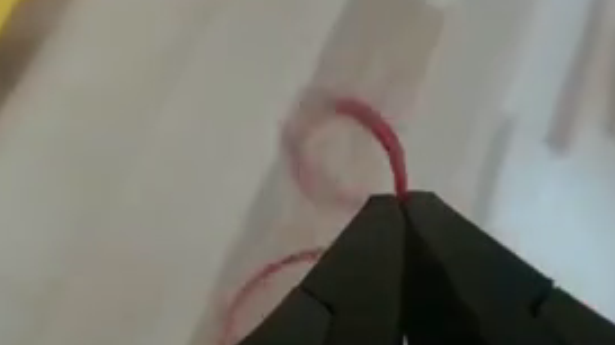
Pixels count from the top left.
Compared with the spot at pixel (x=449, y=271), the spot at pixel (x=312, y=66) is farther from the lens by 0.199 meters.
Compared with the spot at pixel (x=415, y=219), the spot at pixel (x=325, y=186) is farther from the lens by 0.181 meters.
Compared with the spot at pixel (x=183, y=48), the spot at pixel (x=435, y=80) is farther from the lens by 0.054 meters.
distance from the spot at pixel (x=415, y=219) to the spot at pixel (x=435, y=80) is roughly 0.221 meters
